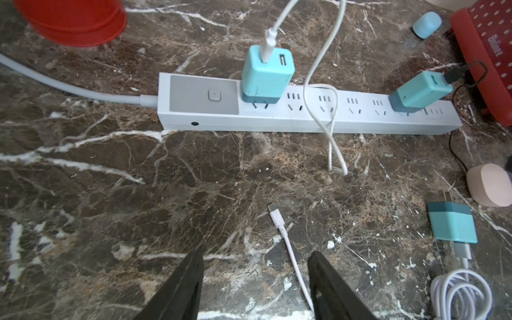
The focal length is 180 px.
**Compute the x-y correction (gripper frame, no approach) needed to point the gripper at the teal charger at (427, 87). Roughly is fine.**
The sideways and vertical offset from the gripper's axis to the teal charger at (427, 87) is 0.20 m right and 0.06 m up.

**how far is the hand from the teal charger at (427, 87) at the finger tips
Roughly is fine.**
Approximately 0.26 m.

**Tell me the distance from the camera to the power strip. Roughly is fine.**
The depth is 0.17 m.

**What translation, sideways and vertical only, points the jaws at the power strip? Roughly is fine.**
Move the gripper 0.05 m left and 0.05 m up.

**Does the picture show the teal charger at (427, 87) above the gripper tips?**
Yes.

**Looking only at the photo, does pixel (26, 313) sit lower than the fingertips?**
Yes.

